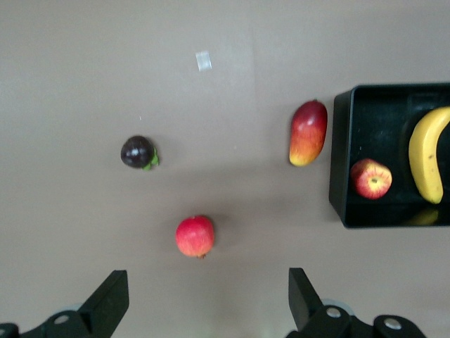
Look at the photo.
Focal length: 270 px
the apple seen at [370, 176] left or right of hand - right
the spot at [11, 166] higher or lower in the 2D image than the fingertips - higher
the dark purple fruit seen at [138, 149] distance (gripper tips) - 37.3 cm
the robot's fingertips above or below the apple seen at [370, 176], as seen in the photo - below
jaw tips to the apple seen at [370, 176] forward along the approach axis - 32.6 cm
